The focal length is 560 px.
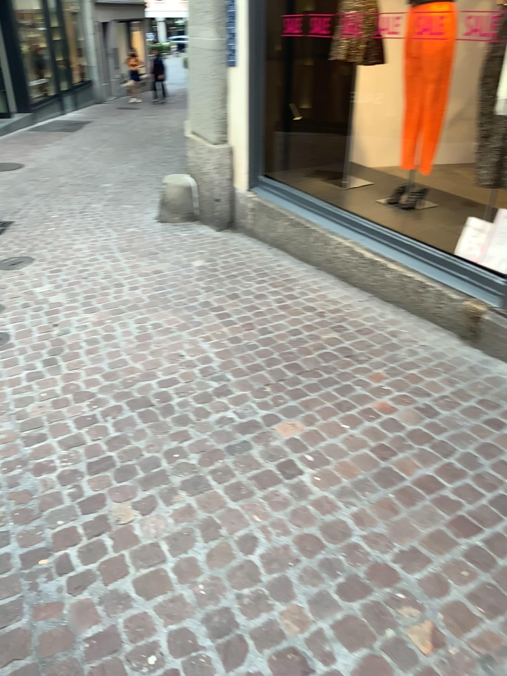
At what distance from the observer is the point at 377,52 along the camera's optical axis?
390cm

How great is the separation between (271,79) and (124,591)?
12.9ft

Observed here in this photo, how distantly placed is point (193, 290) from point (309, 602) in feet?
8.11

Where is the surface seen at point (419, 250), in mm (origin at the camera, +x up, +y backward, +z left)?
(471, -3311, -988)

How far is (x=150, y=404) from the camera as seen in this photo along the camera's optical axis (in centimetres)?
259

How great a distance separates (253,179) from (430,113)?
61.9 inches

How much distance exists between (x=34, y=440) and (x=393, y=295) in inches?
84.6

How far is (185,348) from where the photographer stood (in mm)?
3057

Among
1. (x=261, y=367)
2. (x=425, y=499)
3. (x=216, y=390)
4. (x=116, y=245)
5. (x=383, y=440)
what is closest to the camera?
(x=425, y=499)

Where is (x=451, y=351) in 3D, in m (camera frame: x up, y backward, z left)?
(-0.11, -2.88, -1.02)

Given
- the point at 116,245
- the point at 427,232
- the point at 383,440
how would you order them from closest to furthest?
1. the point at 383,440
2. the point at 427,232
3. the point at 116,245

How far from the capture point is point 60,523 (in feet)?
6.37

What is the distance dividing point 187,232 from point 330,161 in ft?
4.54

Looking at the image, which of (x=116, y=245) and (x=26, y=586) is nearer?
(x=26, y=586)

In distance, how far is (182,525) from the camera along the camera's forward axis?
191 centimetres

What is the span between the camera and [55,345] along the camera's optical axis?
10.4ft

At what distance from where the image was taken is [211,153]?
483 cm

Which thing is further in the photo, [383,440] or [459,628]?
[383,440]

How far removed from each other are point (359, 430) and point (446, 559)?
695mm

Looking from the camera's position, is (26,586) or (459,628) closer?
(459,628)

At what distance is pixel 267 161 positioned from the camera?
4688 mm

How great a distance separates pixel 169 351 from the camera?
304cm

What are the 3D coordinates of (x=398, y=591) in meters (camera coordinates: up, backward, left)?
(-0.76, -1.64, -0.43)
